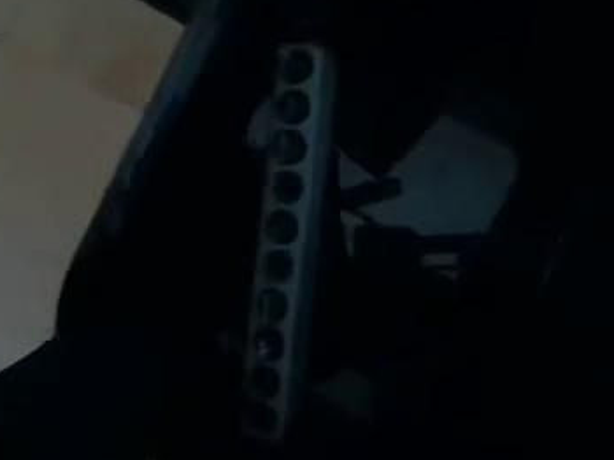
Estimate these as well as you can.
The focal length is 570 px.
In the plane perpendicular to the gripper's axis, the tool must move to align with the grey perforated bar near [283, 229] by 0.1cm to the left and 1.3cm up.
